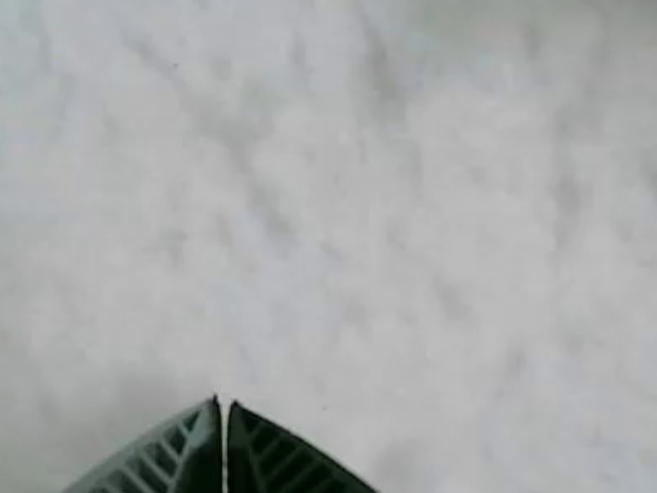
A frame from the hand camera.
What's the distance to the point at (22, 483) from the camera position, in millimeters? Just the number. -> 146
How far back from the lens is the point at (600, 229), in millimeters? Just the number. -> 141
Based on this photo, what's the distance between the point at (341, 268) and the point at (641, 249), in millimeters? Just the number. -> 53
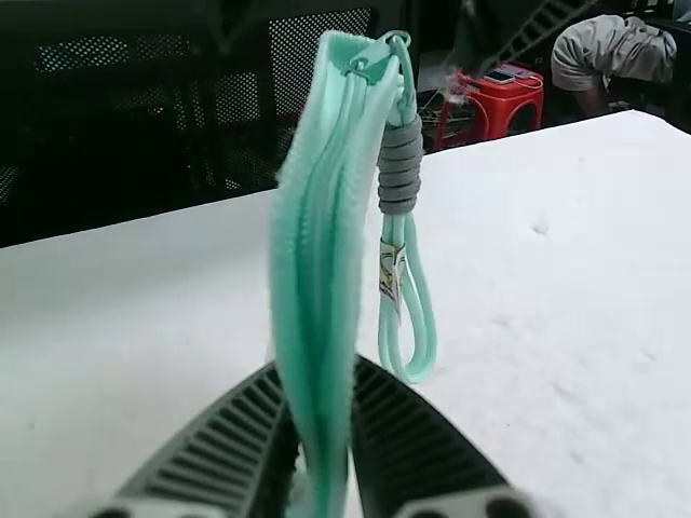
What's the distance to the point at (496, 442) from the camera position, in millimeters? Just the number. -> 270
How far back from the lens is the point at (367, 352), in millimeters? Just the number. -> 321
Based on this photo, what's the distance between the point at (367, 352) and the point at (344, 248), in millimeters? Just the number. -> 227
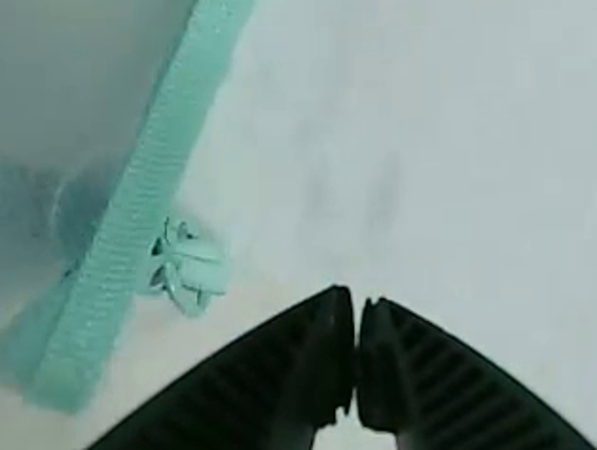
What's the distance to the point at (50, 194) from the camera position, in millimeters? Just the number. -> 192
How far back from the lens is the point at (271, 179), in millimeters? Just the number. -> 196
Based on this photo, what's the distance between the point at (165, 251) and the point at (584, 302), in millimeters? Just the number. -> 102
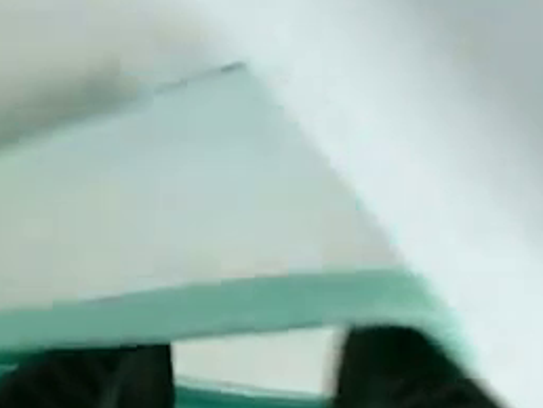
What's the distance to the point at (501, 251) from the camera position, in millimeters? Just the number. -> 314
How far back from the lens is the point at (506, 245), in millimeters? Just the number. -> 314
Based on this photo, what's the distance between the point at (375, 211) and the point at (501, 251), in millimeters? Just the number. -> 45
